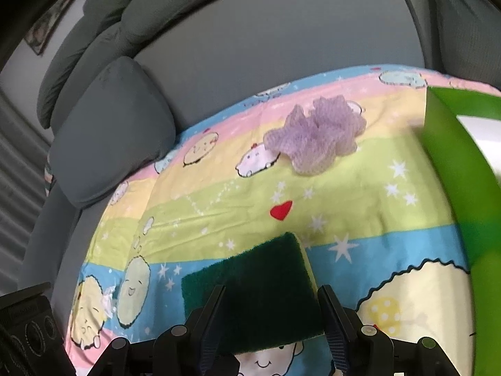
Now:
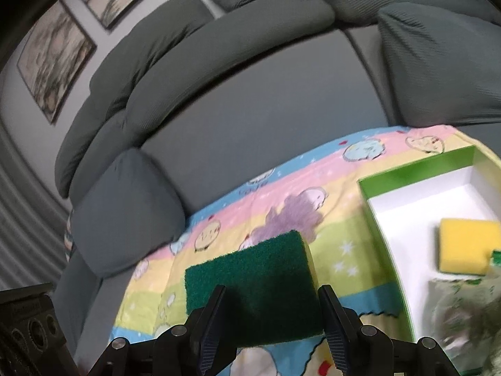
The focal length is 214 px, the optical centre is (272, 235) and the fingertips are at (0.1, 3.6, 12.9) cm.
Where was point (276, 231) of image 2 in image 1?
[301, 134]
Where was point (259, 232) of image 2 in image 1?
[276, 134]
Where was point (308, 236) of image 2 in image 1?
[348, 146]
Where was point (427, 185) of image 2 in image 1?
[490, 126]
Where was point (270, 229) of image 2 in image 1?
[291, 133]
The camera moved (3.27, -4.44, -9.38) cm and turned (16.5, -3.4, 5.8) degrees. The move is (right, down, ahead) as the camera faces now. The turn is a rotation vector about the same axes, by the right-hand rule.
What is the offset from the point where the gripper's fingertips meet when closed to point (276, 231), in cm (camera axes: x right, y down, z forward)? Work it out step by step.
Match in image 1: (301, 134)
Lens distortion: too large to triangulate
Depth by eye: about 33.3 cm
Right of the camera = (x - centre x) * depth / focal length = (276 - 272) * 33.3 / 214 = 0.6 cm
Down from the camera = (y - centre y) * depth / focal length = (231 - 235) * 33.3 / 214 = -0.6 cm
From the fingertips = (right, down, depth) - fingertips = (0.6, -0.6, 33.3) - (0.1, 3.6, 12.9) = (0.5, -4.2, 20.4) cm
If I closed now, would that point be between the fingertips? no
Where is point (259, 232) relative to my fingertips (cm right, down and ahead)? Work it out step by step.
Match in image 1: (276, 134)
Lens distortion: too large to triangulate
Depth by eye: about 35.4 cm
Right of the camera = (x - centre x) * depth / focal length = (259 - 272) * 35.4 / 214 = -2.2 cm
Down from the camera = (y - centre y) * depth / focal length = (232 - 235) * 35.4 / 214 = -0.5 cm
From the fingertips = (right, down, depth) - fingertips = (-2.2, -0.5, 35.4) - (0.1, 3.6, 12.9) = (-2.3, -4.1, 22.5) cm
If I closed now, would that point be between the fingertips? no
